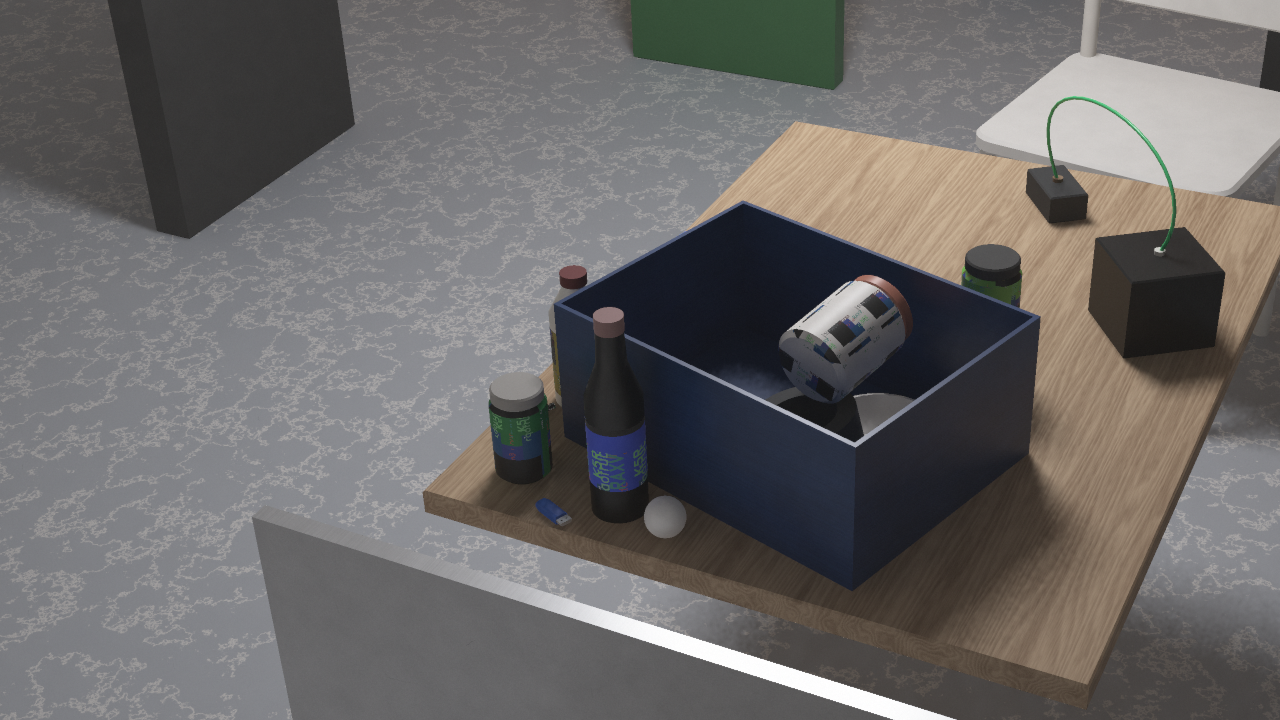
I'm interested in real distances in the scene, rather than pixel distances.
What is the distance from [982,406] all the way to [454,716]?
23.66 inches

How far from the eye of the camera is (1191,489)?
9.507 ft

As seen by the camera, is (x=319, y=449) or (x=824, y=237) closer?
(x=824, y=237)

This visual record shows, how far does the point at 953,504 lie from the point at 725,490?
23.3 centimetres

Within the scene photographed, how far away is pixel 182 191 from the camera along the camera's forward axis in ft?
12.180

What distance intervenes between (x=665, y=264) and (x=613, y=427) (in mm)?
279

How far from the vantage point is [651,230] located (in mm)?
3712

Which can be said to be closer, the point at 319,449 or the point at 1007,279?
the point at 1007,279

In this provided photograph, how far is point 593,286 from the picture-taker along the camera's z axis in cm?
191.8

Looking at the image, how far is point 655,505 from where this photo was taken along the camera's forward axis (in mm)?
1803

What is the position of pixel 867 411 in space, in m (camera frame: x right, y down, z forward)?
(0.246, 0.056, 1.956)

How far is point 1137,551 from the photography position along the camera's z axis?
1771mm

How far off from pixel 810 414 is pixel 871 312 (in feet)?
0.434

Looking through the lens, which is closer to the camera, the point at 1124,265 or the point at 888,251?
the point at 1124,265

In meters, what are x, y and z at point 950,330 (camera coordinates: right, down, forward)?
(0.329, -0.031, 1.914)

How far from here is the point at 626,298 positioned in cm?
196.6

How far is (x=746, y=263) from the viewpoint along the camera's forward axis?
2100 millimetres
